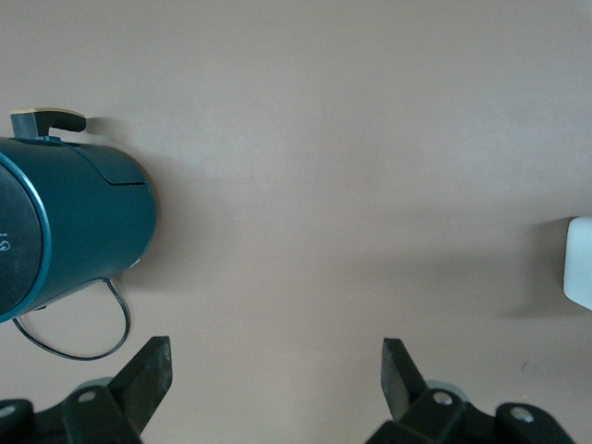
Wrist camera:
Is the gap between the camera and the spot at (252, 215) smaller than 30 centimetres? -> no
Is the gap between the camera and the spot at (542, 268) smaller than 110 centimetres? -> yes
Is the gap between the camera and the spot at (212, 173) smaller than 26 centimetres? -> no
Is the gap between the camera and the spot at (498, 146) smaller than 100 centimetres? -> yes
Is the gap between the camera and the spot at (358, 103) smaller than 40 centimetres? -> no
